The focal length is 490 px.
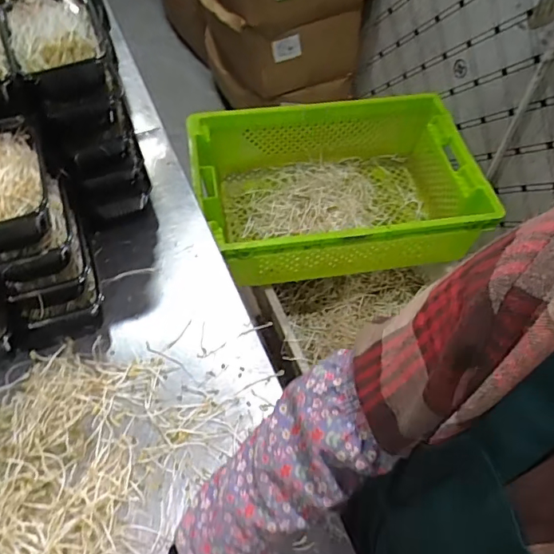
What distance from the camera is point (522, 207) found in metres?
1.55

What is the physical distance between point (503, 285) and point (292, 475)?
261 mm

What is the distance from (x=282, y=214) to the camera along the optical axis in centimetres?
116.3

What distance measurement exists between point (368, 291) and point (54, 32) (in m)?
0.83

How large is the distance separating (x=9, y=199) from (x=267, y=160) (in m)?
0.81

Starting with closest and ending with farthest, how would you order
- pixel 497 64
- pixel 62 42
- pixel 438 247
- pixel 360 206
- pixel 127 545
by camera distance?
1. pixel 127 545
2. pixel 62 42
3. pixel 438 247
4. pixel 360 206
5. pixel 497 64

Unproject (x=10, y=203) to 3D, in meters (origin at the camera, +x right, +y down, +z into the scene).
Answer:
(-0.301, -0.082, 0.554)

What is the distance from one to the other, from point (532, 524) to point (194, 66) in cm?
270.5

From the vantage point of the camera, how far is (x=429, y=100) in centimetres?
120.0

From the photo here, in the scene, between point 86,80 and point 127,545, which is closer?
point 127,545

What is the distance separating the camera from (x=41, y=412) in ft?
2.11

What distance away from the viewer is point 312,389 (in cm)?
40.3

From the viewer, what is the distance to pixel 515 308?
0.25 m

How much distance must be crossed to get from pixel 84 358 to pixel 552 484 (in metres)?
0.62

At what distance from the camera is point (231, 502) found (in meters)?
0.45

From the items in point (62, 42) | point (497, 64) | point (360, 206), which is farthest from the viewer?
point (497, 64)

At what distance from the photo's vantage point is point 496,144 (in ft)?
5.20

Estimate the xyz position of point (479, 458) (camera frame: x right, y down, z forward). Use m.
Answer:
(0.114, 0.102, 0.275)

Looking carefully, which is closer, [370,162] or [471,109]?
[370,162]

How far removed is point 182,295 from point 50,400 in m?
0.24

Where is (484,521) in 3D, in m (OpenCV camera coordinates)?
(0.118, 0.140, 0.277)

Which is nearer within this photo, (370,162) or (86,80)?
(86,80)

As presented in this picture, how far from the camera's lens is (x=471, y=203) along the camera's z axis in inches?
42.15
